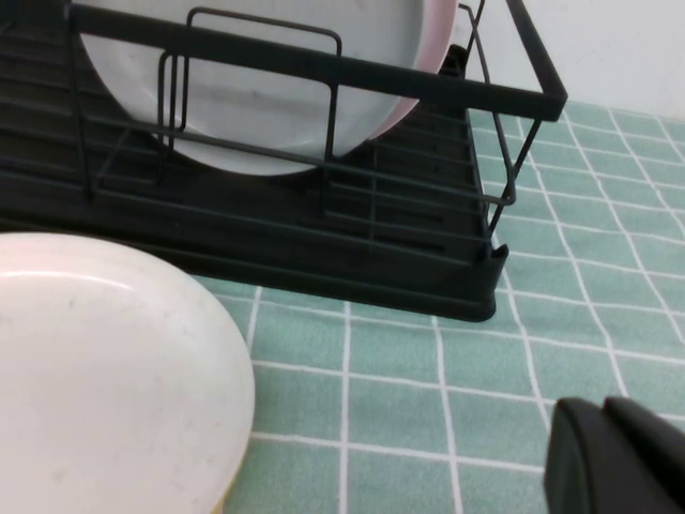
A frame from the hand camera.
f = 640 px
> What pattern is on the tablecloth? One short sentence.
It has a grid of white lines on a green background.
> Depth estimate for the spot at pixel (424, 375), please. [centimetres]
29.4 cm.
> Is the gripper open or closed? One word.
Closed
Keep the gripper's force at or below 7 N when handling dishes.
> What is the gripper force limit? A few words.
7 N
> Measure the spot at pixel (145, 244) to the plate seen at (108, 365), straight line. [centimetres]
7.2 cm.
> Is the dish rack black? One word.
Yes
